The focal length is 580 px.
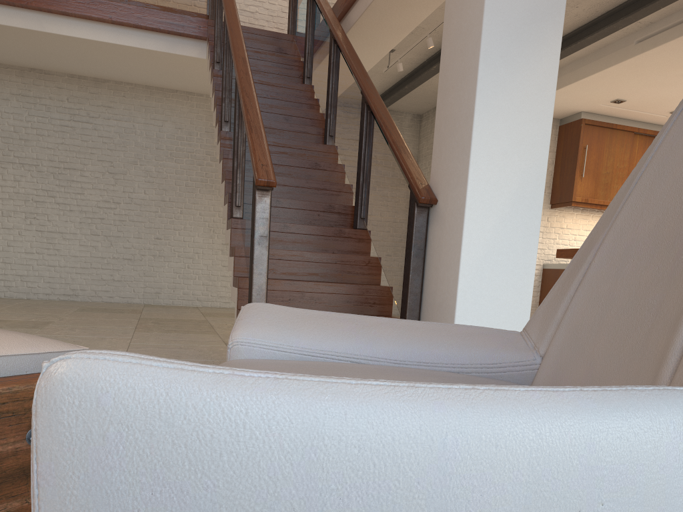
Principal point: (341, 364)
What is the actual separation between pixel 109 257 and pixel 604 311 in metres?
7.85

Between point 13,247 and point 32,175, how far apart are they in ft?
3.08

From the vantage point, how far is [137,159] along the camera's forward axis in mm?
7729

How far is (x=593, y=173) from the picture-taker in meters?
7.52

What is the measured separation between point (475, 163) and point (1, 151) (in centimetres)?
680

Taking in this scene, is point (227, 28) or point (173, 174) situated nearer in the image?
point (227, 28)

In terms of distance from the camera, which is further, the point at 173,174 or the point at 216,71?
the point at 173,174

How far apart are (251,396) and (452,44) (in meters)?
3.20

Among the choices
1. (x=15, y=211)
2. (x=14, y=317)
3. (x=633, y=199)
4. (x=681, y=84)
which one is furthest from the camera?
(x=15, y=211)

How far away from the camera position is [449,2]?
10.1ft

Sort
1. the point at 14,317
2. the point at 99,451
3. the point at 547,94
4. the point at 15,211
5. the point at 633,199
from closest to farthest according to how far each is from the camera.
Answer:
the point at 99,451
the point at 633,199
the point at 547,94
the point at 14,317
the point at 15,211

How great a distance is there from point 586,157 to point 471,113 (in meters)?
5.43

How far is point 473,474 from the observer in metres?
0.45

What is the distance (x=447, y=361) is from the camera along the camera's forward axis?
1.20 metres

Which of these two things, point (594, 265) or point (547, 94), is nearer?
point (594, 265)

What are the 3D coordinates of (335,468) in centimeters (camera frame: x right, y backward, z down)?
(0, -43, 8)

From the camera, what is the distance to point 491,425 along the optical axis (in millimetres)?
459

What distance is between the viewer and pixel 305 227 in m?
4.03

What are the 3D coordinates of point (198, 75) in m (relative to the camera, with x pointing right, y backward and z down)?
(-1.74, -7.06, -3.51)

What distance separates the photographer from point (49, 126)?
737 cm

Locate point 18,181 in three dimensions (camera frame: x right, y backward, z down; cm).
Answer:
(-410, -737, -232)

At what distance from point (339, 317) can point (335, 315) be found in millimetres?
18

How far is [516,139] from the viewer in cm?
292
